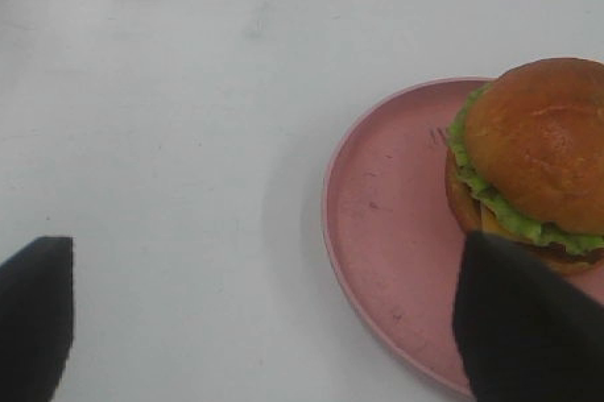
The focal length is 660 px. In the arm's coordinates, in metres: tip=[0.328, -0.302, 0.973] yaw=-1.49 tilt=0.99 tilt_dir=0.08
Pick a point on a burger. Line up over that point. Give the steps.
Burger: at (563, 149)
Where the gripper would land: below the image
Offset right in the image ≈ 0.139 m
Offset up in the image ≈ 0.115 m
Image right, in the arm's axes = (cos(yaw), sin(yaw)) = (cos(-1.49), sin(-1.49)) = (0.081, -0.997)
Image up, in the arm's axes = (-sin(yaw), cos(yaw)) = (0.997, 0.081)
Move = offset right × image right + offset up × image up = 0.139 × (0.081, -0.997) + 0.115 × (0.997, 0.081) = (0.126, -0.129) m
Target = tip + move = (0.328, -0.302) + (0.126, -0.129) = (0.454, -0.431) m
Distance to move = √(0.126² + (-0.129)²) = 0.180 m
Already lined up (within 0.02 m)? 0.180 ≥ 0.02, so no
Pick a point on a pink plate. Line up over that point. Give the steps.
Pink plate: at (385, 215)
Where the gripper would land: below the image
Offset right in the image ≈ 0.079 m
Offset up in the image ≈ 0.132 m
Image right, in the arm's axes = (cos(yaw), sin(yaw)) = (cos(-1.49), sin(-1.49)) = (0.081, -0.997)
Image up, in the arm's axes = (-sin(yaw), cos(yaw)) = (0.997, 0.081)
Move = offset right × image right + offset up × image up = 0.079 × (0.081, -0.997) + 0.132 × (0.997, 0.081) = (0.138, -0.068) m
Target = tip + move = (0.328, -0.302) + (0.138, -0.068) = (0.466, -0.370) m
Distance to move = √(0.138² + (-0.068)²) = 0.154 m
Already lined up (within 0.02 m)? 0.154 ≥ 0.02, so no
